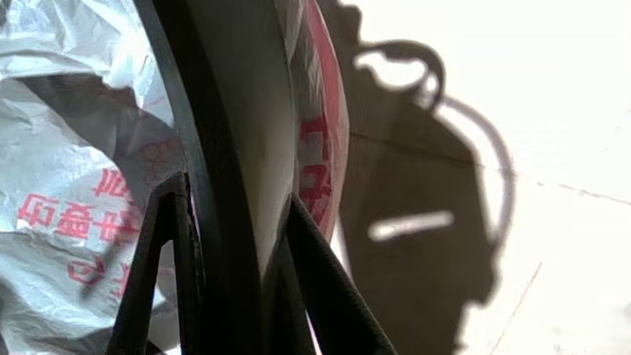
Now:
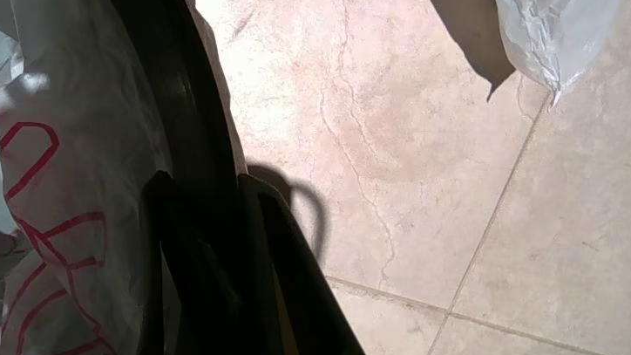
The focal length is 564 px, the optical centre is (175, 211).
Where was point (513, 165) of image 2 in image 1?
out of view
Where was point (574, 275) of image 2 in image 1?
out of view
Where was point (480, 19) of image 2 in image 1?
out of view
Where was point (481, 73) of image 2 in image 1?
out of view
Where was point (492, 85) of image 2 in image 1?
out of view
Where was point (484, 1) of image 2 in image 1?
out of view
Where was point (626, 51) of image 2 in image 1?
out of view
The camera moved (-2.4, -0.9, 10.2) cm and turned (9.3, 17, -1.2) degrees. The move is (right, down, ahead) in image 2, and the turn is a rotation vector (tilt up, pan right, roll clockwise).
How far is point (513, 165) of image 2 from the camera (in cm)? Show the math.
Same point in image 1: out of view, so can't triangulate
Depth ≈ 41.2 cm
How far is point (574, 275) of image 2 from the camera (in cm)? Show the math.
Same point in image 1: out of view, so can't triangulate
Depth ≈ 44.0 cm
